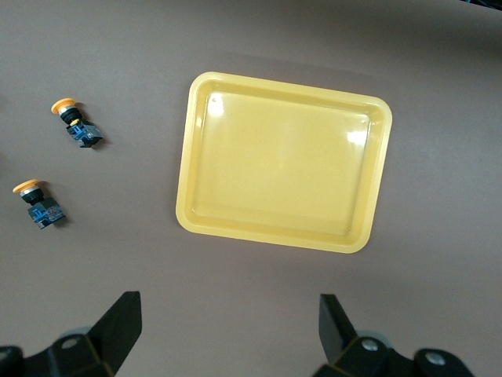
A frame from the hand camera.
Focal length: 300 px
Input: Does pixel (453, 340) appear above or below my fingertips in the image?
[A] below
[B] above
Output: A
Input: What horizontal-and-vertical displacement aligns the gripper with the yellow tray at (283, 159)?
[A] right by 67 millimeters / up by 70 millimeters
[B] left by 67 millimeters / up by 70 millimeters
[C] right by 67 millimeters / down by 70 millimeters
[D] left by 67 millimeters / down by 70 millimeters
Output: A
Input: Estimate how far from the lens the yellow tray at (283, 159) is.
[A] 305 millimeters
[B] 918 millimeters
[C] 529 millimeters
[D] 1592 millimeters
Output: C
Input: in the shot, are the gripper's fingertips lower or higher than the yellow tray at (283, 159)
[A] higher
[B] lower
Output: B
